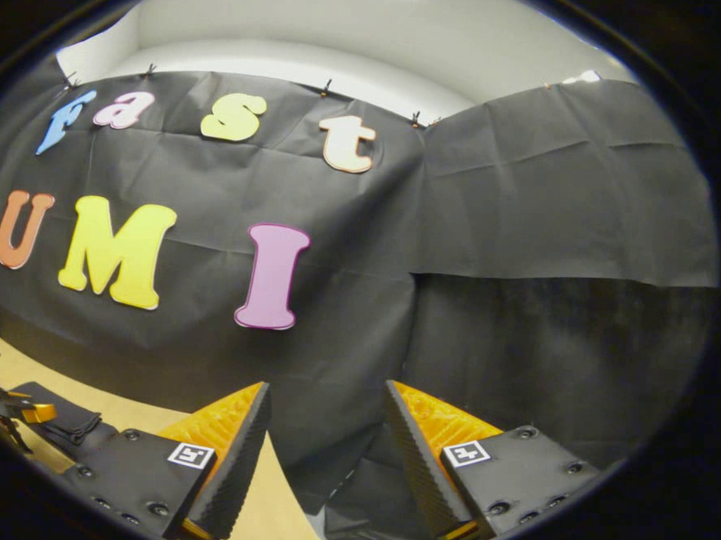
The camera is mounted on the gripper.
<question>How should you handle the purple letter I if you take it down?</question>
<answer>Grip it gently by its edges and peel it away slowly so it doesn't bend or tear.</answer>
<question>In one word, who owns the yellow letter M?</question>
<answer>Unknown</answer>
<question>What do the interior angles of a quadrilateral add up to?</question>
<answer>The interior angles of a quadrilateral add up to 360 degrees.</answer>
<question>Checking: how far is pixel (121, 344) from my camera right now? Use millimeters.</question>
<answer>486</answer>
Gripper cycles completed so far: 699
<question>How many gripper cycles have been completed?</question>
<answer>699 gripper cycles</answer>
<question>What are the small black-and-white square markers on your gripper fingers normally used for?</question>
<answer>They let a camera track the position of the gripper's fingers.</answer>
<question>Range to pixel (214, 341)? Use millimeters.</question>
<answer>613</answer>
